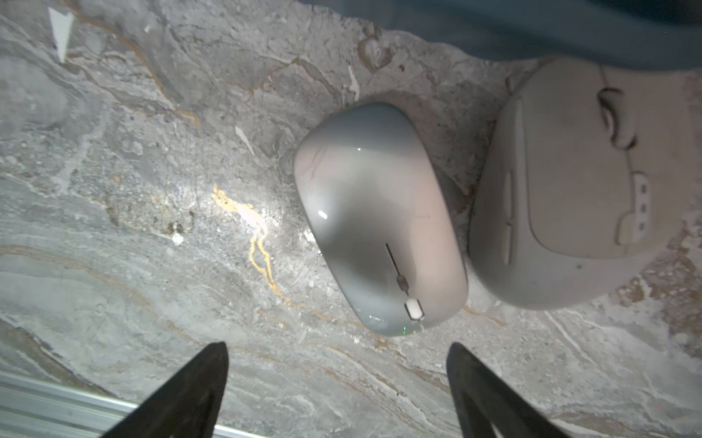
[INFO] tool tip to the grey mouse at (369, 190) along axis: 3.1 centimetres.
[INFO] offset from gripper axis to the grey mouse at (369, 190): Right: 1.2 centimetres, up: 5.2 centimetres.
